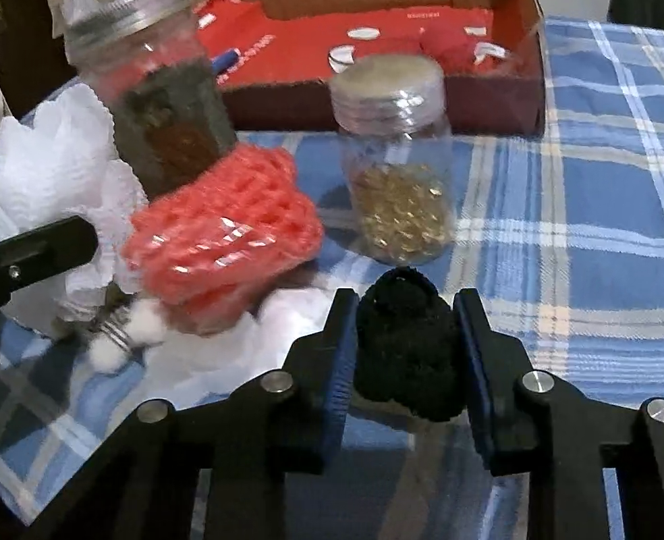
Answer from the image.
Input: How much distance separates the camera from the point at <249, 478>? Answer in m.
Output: ~0.061 m
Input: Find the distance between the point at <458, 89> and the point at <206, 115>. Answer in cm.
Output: ~12.8 cm
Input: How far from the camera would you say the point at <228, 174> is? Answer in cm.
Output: ~14.6 cm
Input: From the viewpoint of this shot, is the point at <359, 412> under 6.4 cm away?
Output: no
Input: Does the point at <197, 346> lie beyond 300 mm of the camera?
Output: no
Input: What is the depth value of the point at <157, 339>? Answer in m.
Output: ~0.164 m
